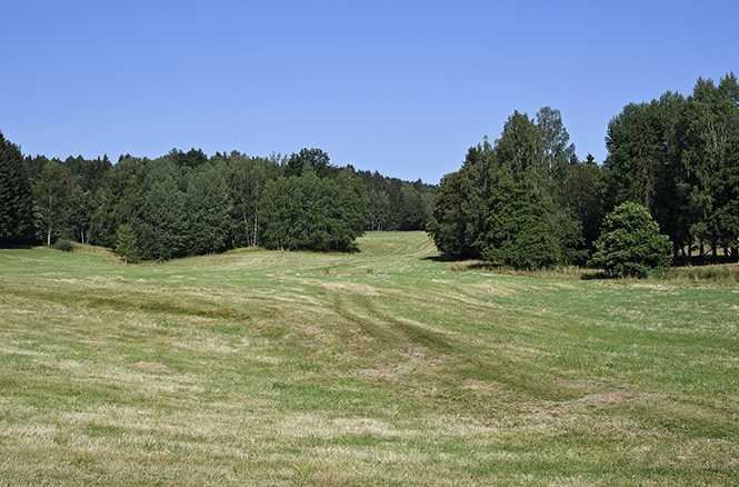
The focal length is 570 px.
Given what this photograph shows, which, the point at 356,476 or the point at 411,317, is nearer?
the point at 356,476

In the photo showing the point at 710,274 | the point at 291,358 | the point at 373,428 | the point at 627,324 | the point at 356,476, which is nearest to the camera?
the point at 356,476

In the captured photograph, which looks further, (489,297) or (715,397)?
(489,297)

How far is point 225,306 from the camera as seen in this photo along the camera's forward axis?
3738cm

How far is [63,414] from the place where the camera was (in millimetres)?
13641

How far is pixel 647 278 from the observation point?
6538 cm

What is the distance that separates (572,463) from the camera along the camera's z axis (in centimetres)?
1205

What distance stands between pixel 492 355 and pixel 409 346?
161 inches

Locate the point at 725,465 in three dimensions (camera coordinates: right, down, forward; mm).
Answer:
(7344, 4578, 11703)

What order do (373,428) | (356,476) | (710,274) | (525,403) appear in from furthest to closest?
(710,274) → (525,403) → (373,428) → (356,476)

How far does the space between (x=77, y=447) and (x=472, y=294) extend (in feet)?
150

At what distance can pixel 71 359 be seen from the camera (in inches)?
871

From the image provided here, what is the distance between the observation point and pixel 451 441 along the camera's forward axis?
45.8ft

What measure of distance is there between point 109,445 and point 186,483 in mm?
2713

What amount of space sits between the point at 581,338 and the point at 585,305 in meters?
16.3

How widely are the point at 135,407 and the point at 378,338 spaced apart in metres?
15.8

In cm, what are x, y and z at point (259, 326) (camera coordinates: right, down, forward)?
(-640, 482, 3297)

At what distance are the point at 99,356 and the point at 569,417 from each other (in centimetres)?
1841

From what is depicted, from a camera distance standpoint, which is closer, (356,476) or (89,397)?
(356,476)

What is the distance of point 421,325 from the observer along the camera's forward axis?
34250 millimetres

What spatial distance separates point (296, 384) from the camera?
21.8 m

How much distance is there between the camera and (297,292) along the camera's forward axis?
4638 cm

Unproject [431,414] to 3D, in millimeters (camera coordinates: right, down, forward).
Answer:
(1898, 5202, 17281)
